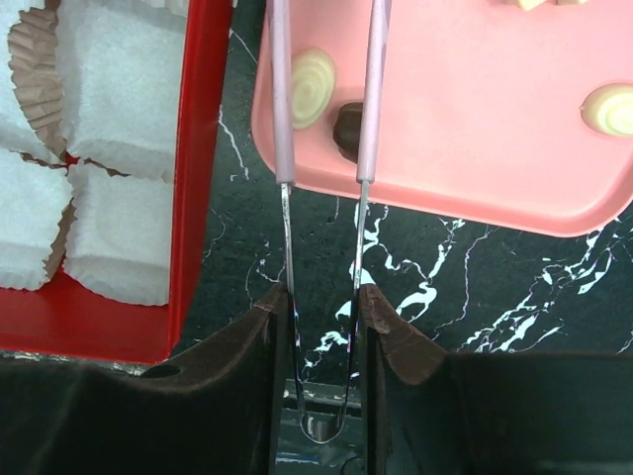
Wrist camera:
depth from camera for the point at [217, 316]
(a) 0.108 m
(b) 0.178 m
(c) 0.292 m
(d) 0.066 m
c

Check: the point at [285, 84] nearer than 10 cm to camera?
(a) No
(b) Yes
a

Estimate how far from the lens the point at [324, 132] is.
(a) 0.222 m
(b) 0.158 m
a

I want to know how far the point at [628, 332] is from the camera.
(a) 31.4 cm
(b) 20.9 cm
a

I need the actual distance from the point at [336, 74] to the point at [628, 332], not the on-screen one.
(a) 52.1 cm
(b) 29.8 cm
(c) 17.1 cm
b

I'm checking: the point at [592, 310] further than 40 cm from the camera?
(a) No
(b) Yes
a

